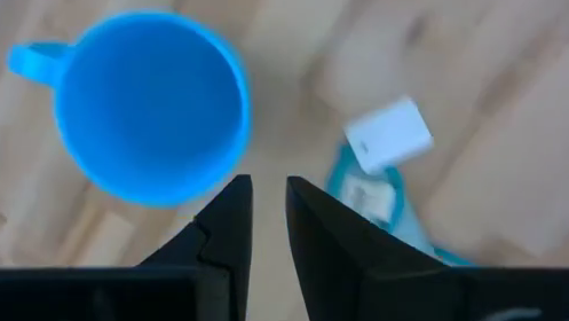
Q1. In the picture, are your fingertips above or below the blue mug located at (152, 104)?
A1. Below

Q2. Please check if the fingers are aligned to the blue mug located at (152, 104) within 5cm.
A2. No

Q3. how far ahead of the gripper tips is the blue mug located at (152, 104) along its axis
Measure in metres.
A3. 0.160m

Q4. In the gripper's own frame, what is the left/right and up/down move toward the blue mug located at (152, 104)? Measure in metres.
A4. Left by 0.070m; down by 0.021m

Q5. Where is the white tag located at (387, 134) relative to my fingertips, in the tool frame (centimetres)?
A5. Right by 9.9cm; down by 4.1cm; forward by 15.3cm

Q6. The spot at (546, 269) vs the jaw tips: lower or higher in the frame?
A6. Lower

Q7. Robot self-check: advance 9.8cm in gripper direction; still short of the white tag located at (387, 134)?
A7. Yes

